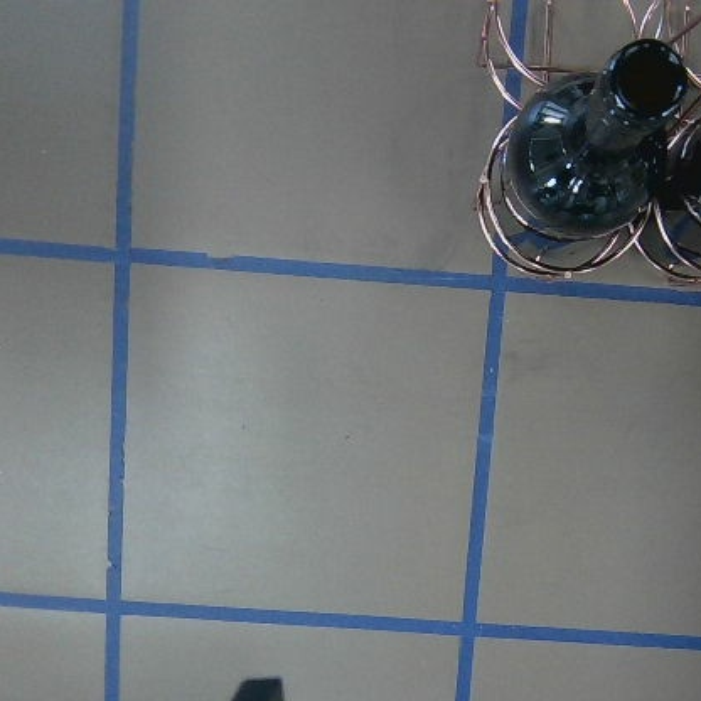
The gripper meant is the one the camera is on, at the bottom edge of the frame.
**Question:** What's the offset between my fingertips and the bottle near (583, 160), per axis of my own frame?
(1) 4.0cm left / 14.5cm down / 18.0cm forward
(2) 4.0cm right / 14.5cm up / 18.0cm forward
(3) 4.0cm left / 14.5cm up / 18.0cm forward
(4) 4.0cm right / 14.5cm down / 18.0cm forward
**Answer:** 2

